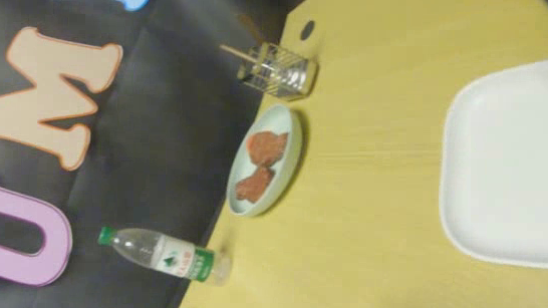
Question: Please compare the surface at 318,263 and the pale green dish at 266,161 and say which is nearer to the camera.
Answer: the surface at 318,263

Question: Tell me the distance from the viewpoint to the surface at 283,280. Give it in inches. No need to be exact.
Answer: 15 inches

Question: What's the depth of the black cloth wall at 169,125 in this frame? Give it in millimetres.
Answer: 768 millimetres

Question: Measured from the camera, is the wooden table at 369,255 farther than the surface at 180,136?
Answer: no

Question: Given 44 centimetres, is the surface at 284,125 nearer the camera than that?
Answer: no

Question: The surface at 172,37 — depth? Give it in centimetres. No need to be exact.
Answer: 78 centimetres

